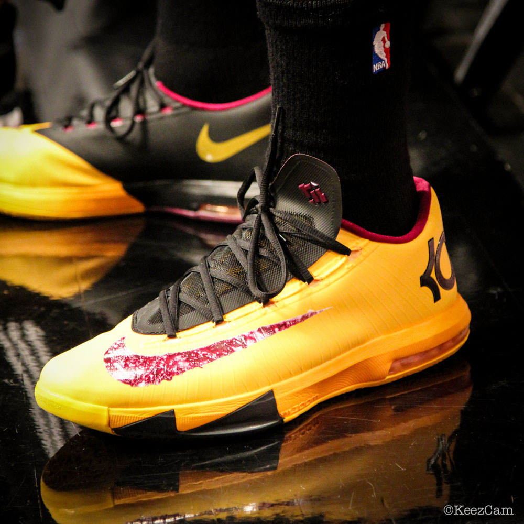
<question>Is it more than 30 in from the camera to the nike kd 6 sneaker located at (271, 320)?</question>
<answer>No.</answer>
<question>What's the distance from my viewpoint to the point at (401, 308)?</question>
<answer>About 65.5 cm.</answer>
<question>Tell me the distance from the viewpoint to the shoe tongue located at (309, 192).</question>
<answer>About 62.0 cm.</answer>
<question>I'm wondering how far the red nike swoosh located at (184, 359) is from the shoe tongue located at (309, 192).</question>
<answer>About 14.4 cm.</answer>
